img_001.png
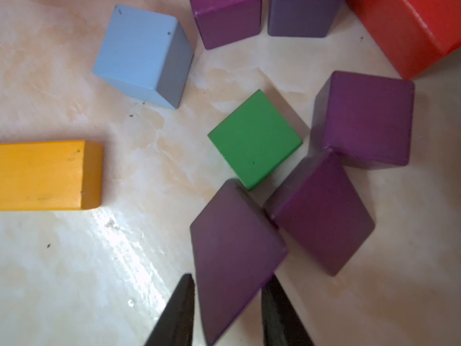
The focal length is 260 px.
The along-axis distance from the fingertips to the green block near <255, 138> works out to 4 cm.
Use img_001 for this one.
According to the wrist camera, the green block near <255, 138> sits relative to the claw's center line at 4 cm up.
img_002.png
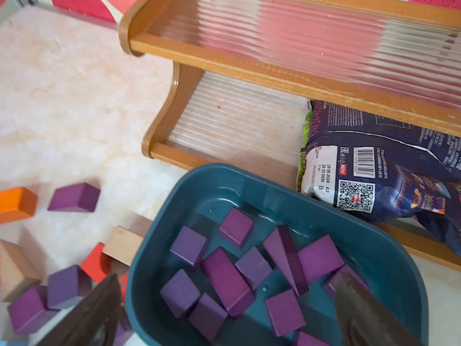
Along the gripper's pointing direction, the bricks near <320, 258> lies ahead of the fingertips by 13 cm.
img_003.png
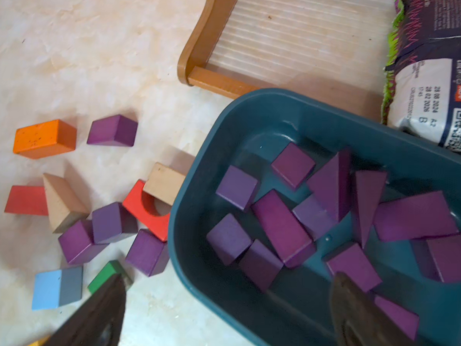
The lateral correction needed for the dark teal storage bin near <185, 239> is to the left.
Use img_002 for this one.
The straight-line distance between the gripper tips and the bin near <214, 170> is 19 cm.
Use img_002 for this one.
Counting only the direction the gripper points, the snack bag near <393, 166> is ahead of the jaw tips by 16 cm.
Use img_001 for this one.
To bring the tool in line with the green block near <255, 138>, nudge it right.
